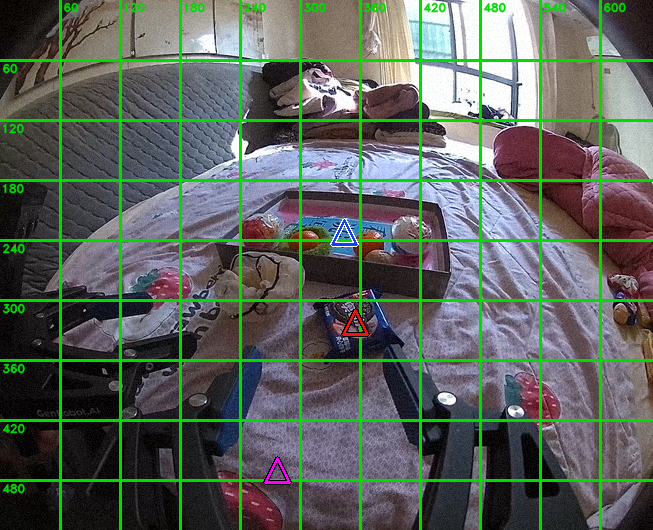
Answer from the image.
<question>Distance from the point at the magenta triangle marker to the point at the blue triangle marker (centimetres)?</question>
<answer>It comes to 32.9cm.</answer>
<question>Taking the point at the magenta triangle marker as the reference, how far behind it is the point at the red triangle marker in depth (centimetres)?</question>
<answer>Around 7.7cm deeper.</answer>
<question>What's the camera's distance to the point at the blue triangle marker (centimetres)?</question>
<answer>Roughly 38.2cm.</answer>
